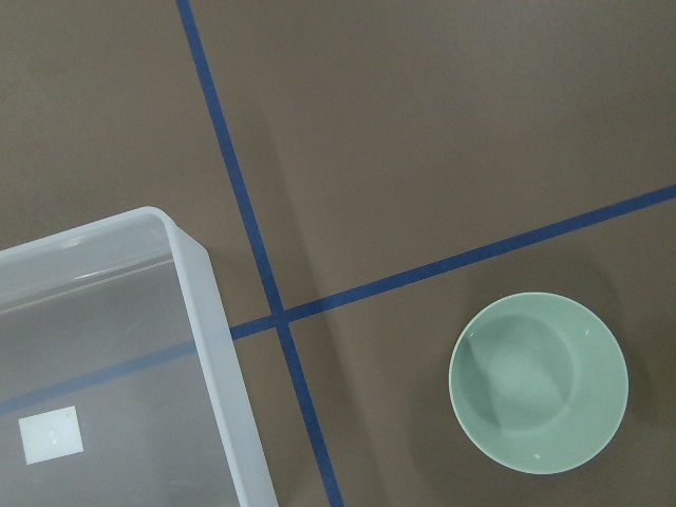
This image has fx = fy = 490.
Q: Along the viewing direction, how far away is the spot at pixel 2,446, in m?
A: 0.374 meters
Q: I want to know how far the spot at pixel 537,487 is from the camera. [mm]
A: 363 millimeters
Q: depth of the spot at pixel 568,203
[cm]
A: 38.2 centimeters
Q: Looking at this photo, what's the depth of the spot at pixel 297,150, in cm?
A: 39.1 centimeters
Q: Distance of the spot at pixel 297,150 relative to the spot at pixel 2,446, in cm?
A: 32.2 centimeters
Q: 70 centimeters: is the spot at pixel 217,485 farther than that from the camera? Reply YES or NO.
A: NO
